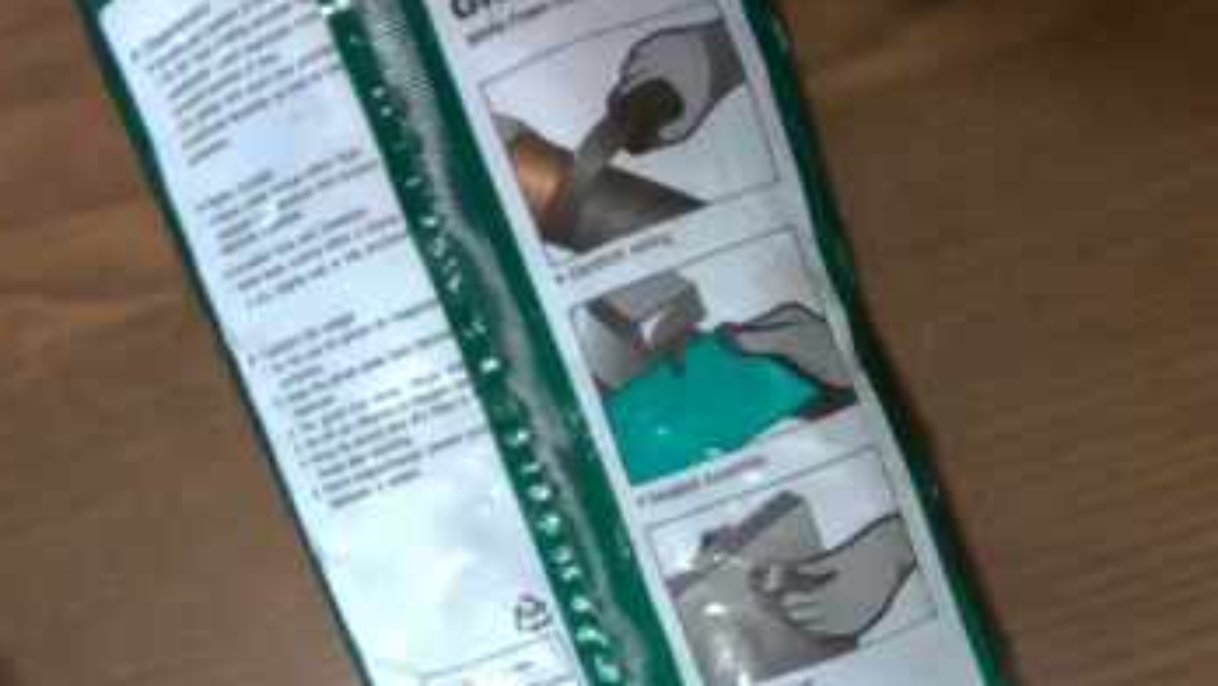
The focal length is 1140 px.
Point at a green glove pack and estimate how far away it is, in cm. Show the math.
Location: (449, 68)
Endpoints: (292, 499), (856, 290)
Apparent size = sqrt((856 - 292)^2 + (499 - 290)^2) = 601 px
Real size ≈ 12.9 cm
Distance = focal length * real size / apparent size = 1140 * 12.9 / 601 = 24.5 cm
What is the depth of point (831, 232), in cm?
23.2
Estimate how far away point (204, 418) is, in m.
0.261
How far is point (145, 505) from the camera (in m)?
0.265
